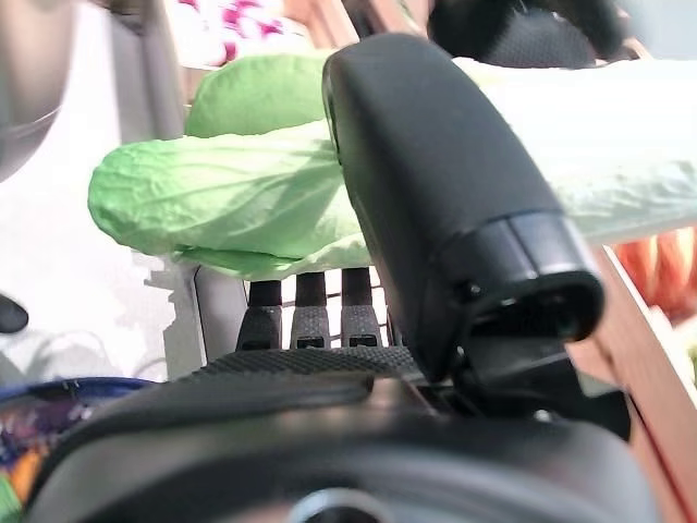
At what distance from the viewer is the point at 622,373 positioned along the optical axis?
0.421 m

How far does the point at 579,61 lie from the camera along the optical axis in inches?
8.55

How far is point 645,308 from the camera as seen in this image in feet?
1.313

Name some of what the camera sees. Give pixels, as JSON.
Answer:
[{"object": "leaves", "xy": [218, 197]}]

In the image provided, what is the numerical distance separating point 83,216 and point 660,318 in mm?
1060

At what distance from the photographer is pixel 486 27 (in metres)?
0.219

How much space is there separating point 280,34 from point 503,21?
0.738 metres

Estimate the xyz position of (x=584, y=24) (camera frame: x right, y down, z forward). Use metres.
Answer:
(0.155, -0.150, 0.212)

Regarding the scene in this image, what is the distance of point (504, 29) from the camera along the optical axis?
21.8 centimetres

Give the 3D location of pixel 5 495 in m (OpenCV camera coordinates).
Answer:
(-0.402, 0.284, 0.376)

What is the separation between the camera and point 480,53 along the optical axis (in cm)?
22.4

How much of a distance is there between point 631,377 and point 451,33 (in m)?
0.458

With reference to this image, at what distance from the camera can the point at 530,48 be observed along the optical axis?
0.716ft

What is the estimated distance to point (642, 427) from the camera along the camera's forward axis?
0.405 meters
